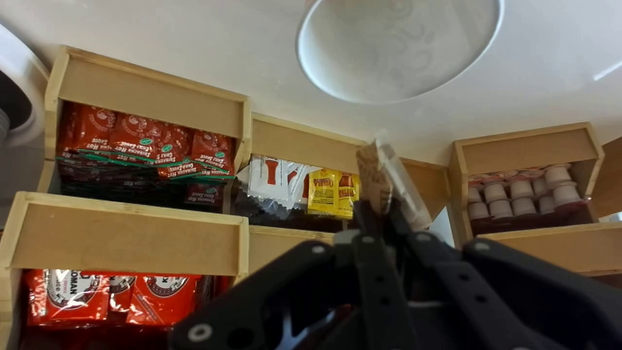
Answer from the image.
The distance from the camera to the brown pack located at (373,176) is 16.2 cm.
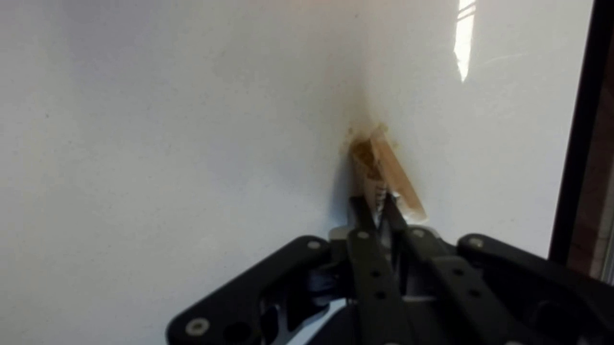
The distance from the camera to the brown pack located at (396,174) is 16.4 cm.
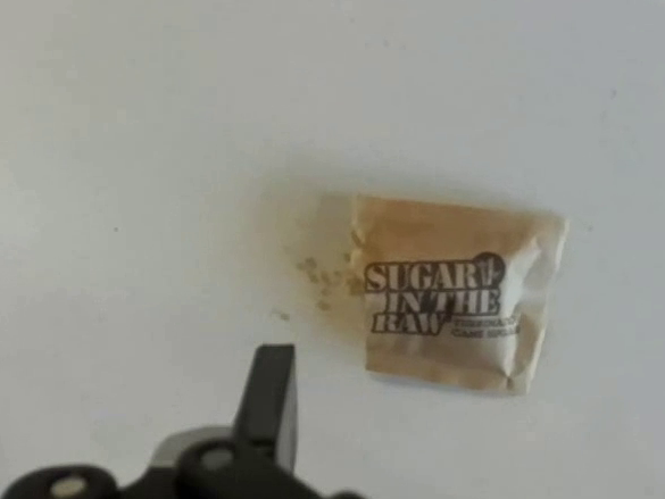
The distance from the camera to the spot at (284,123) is 21.4 cm.
